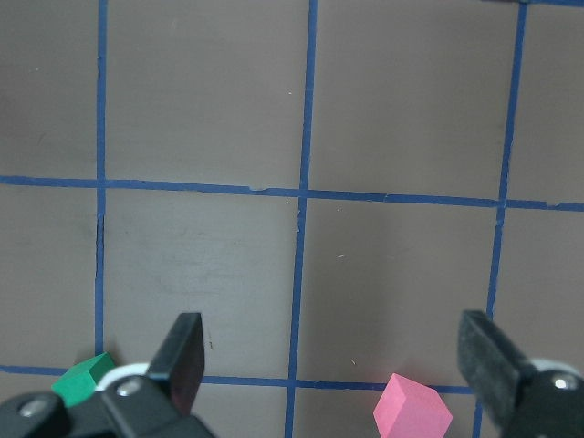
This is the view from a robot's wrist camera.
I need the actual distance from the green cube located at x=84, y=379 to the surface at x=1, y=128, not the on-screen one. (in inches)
11.9in
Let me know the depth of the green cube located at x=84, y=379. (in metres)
0.468m
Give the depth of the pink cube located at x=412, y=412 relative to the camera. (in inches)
18.6in
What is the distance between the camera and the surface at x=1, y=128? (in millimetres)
491mm
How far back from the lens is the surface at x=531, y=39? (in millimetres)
491mm
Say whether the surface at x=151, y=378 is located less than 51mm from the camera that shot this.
No
